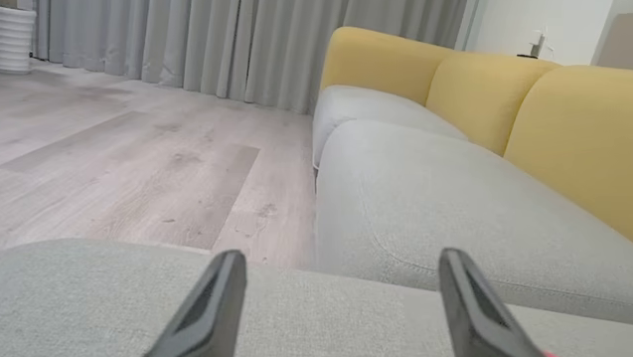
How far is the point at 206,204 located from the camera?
1.580 metres

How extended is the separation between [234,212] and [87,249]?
3.693 ft

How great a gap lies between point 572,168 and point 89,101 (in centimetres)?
236.7

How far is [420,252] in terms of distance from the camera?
2.079 ft

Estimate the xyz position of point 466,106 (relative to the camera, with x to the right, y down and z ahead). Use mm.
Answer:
(646, -306, 2100)

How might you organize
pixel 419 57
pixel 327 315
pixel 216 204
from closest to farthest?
1. pixel 327 315
2. pixel 216 204
3. pixel 419 57

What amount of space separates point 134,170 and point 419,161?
43.23 inches

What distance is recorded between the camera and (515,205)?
2.818 ft

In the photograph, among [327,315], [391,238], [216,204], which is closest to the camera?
[327,315]

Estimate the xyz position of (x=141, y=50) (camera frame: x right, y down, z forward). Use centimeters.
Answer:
(-125.1, -91.2, 364.1)

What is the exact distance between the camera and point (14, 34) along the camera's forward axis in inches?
112.31

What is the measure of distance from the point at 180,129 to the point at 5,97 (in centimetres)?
82.2

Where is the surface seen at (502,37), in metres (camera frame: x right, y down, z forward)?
(1.043, -0.789, 2.755)

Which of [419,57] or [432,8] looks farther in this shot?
[432,8]

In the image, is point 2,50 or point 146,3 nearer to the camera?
point 2,50

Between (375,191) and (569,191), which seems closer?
(375,191)

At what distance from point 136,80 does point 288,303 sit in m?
3.632

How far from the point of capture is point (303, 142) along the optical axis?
2785 millimetres

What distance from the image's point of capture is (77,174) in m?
1.612

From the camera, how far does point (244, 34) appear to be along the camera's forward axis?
3.629m

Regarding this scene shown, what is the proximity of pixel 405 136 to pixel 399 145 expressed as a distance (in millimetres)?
175

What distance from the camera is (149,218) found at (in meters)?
1.385

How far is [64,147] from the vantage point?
185.0cm
